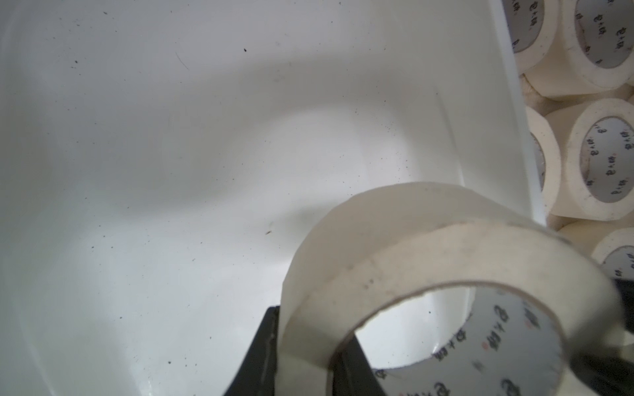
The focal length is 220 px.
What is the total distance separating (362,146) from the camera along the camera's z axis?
0.672 feet

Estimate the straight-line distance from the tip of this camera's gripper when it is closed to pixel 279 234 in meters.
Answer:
0.10

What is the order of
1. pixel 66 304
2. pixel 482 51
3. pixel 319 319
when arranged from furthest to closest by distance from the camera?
pixel 66 304 → pixel 482 51 → pixel 319 319

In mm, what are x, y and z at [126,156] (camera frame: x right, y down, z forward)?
(-140, -26, 171)

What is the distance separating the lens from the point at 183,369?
18.5cm

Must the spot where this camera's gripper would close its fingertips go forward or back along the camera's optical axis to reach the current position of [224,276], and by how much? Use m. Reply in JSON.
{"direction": "forward", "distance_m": 0.093}

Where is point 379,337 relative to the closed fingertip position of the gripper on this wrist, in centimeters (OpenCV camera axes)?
(6.9, 8.2, 12.0)

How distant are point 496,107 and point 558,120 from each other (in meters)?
0.18

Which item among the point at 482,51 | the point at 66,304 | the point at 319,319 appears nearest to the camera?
the point at 319,319

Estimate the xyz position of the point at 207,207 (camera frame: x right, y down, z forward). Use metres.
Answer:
(-0.083, 0.012, 0.184)

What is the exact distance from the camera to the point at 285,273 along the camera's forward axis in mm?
196

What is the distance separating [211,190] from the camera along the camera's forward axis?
18.4 cm

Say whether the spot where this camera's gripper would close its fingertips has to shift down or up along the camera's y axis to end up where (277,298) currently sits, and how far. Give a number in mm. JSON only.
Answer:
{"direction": "down", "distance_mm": 37}

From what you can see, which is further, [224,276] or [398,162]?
[398,162]

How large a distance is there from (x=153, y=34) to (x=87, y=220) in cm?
14.3

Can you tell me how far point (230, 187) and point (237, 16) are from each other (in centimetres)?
13.1

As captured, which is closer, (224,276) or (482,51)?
(482,51)

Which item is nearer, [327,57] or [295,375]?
[295,375]

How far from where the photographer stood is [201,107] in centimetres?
17.9

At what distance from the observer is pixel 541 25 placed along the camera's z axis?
0.20 meters

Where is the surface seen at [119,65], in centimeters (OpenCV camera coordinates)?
(-14.2, -8.9, 16.7)

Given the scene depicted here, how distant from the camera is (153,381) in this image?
18.2 cm

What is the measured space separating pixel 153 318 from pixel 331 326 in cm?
18.7

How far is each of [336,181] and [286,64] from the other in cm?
10.3

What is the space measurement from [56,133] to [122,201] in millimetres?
63

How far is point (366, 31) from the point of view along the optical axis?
0.654 feet

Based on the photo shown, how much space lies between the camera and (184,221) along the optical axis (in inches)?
7.13
